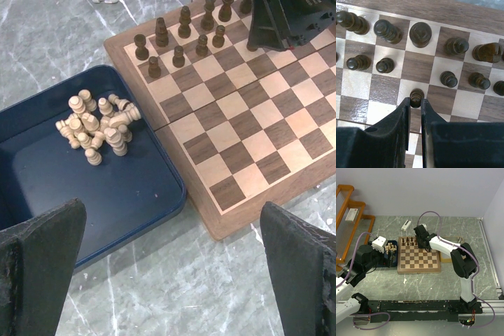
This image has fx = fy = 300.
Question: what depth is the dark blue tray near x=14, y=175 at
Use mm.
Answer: around 370mm

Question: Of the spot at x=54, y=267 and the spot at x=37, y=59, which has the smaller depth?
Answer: the spot at x=54, y=267

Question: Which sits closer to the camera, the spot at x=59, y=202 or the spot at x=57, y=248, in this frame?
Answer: the spot at x=57, y=248

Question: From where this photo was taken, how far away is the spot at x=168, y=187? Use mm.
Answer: around 357mm

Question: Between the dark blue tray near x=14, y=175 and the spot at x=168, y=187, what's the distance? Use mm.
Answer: around 185mm

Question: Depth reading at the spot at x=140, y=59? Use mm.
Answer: around 381mm

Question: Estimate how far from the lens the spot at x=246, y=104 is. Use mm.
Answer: around 362mm

